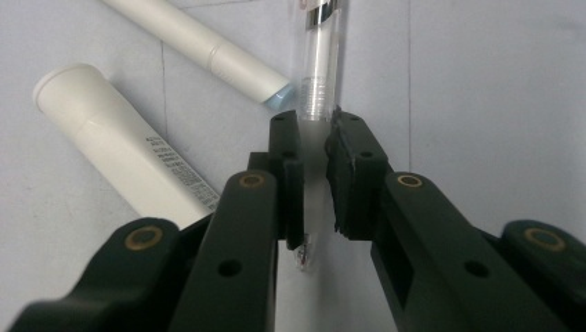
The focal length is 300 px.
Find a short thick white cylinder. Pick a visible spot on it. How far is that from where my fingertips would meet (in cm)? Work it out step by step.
Where the fingertips would meet: at (306, 152), depth ~ 10.8 cm
Short thick white cylinder: at (167, 192), depth ~ 9.9 cm
Ahead = object depth - fingertip depth = 9.9 - 10.8 = -0.9 cm
Right of the fingertips ~ -4.6 cm
Down from the fingertips ~ 1.4 cm
Straight-line distance = sqrt(ahead**2 + right**2 + down**2) = sqrt((-0.9)**2 + (-4.6)**2 + 1.4**2) = 4.9 cm
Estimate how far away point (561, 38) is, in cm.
9.5
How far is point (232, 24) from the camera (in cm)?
11.2
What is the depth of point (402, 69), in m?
0.104
